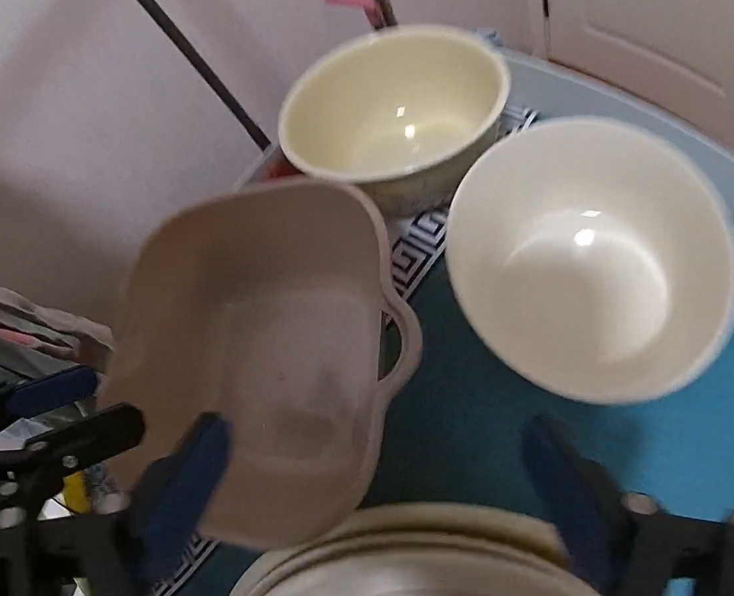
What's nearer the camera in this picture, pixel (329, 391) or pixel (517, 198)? pixel (517, 198)
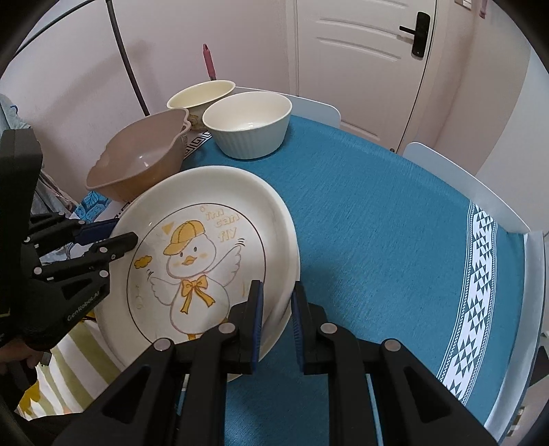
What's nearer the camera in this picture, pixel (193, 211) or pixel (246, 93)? pixel (193, 211)
